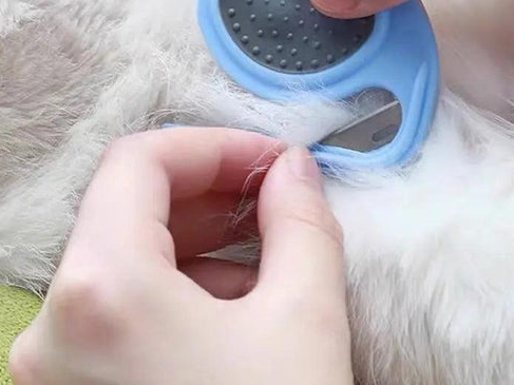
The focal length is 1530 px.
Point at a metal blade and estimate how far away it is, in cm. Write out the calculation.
Location: (368, 130)
Endpoints: (322, 145), (401, 115)
Apparent span = √((401 - 322)² + (145 - 115)²) = 85 px
Actual span ≈ 2.4 cm
Depth = focal length · actual span / apparent span = 1530 · 2.4 / 85 = 43.2 cm
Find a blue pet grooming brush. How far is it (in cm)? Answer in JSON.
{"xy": [321, 52], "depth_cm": 43.3}
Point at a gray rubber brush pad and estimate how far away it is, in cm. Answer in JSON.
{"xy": [285, 21], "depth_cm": 43.4}
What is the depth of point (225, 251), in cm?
43.7
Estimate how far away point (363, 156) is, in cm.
42.8
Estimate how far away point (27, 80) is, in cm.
43.9
